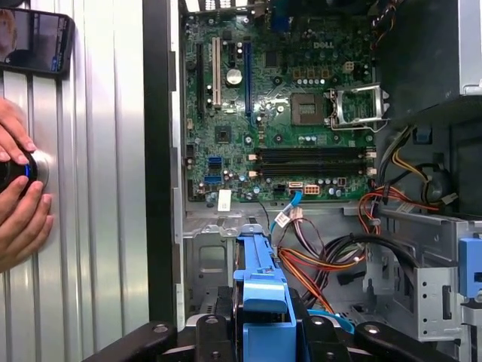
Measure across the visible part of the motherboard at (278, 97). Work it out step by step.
Physical size ≈ 22.0 cm
Opposite edges: (278, 30), (279, 199)
Apparent size = sqrt((279 - 278)^2 + (199 - 30)^2) = 169 px
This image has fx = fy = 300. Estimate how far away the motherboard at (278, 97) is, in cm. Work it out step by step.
Depth = focal length * physical size / apparent size = 300 * 22.0 / 169 = 39.1 cm
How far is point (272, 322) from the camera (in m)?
0.12
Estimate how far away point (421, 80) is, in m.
0.30
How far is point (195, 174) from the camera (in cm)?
38.5
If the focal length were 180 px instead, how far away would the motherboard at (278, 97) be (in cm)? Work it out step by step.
Depth = focal length * physical size / apparent size = 180 * 22.0 / 169 = 23.4 cm
